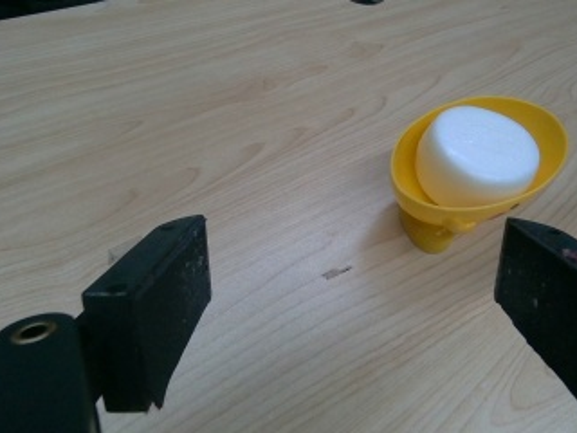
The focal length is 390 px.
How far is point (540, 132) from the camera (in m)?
0.249
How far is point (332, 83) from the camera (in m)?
0.334
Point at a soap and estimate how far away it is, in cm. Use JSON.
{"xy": [478, 156], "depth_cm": 21.0}
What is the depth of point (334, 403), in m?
0.194
